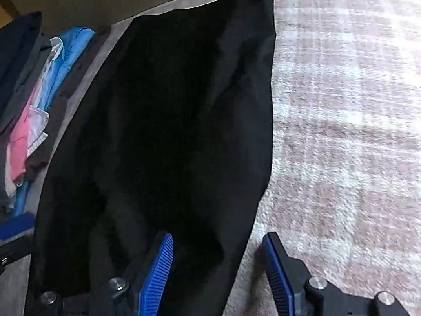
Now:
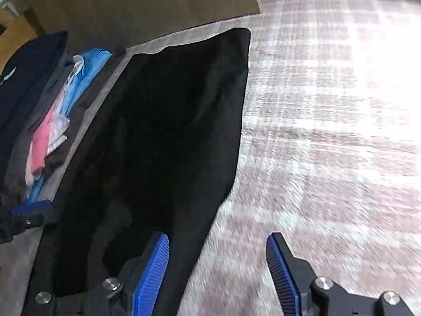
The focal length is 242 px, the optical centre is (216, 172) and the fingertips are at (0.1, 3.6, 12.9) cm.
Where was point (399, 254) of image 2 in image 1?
out of view
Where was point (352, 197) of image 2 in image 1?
[413, 219]
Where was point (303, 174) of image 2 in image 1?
[356, 188]
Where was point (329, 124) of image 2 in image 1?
[381, 119]
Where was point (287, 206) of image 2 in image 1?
[338, 231]
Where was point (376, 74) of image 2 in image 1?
out of view
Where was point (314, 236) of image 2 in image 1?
[371, 268]
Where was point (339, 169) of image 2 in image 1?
[397, 182]
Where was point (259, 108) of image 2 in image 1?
[288, 93]
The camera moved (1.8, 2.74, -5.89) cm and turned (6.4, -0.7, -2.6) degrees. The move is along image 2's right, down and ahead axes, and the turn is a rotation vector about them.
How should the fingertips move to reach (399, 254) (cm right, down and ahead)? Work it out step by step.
Match in image 1: out of view, so can't triangulate
Depth ~ 12.9 cm
Right of the camera ~ 13.1 cm
Down from the camera ~ 5.8 cm
Offset = (right, down, depth) - fingertips = (13.1, 5.8, 12.9) - (0.1, 3.6, 12.9) = (13.0, 2.2, 0.0) cm
Between the fingers? no
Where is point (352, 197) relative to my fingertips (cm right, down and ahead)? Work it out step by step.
Match in image 1: (413, 219)
Lens distortion: too large to triangulate
Depth ~ 16.5 cm
Right of the camera ~ 10.5 cm
Down from the camera ~ 1.9 cm
Offset = (right, down, depth) - fingertips = (10.5, 1.9, 16.5) - (0.1, 3.6, 12.9) = (10.4, -1.7, 3.6) cm
Between the fingers? no
